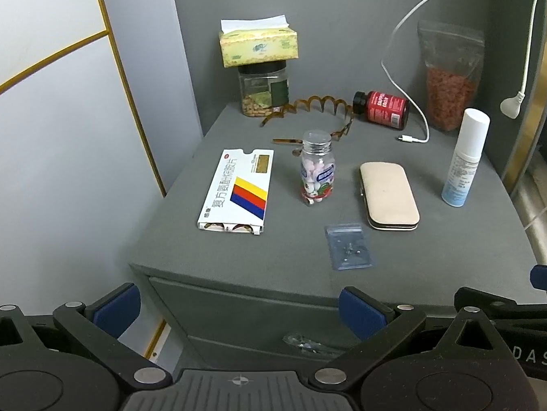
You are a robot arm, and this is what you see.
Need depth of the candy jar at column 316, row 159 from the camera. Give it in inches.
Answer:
About 11.9in.
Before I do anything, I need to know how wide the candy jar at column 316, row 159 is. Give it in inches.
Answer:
About 1.5in.
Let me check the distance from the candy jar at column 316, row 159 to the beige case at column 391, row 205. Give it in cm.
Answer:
About 9.9cm.
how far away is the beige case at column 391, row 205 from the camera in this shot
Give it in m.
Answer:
About 0.305m.
